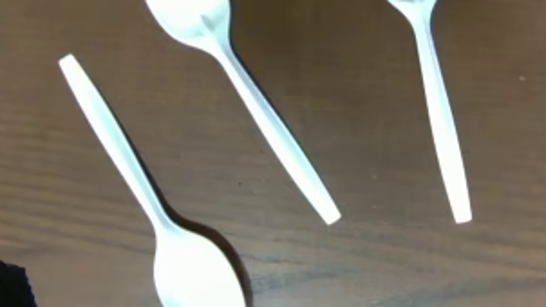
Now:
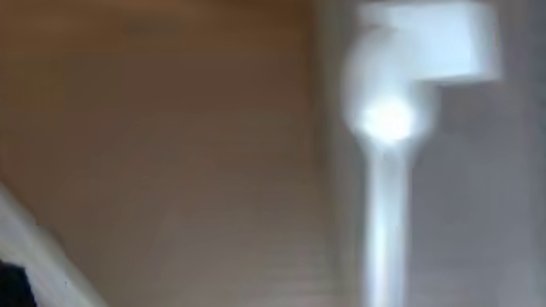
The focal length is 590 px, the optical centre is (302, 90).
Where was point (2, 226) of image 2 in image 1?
[259, 107]
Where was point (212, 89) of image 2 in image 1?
out of view
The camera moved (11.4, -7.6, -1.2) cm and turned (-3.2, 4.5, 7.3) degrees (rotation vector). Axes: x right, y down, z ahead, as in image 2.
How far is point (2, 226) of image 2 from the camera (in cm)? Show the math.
Same point in image 1: (259, 107)
Lens distortion: small
Corrected for the turn = (259, 107) rotated by (3.2, -4.5, -7.3) degrees = (213, 82)
Parallax in x = 213 - 2 = 211 px
Pixels from centre = 213 - 302 = -89 px
Depth = (focal length · move right - pixels from centre · move ahead) / parallax = (590 · 11.4 - (-89) · (-1.2)) / 211 = (6726 - 106.8) / 211 = 6619.2 / 211 = 31.4 cm
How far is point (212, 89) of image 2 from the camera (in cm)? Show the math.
Same point in image 1: out of view, so can't triangulate
Depth ≈ 31.7 cm
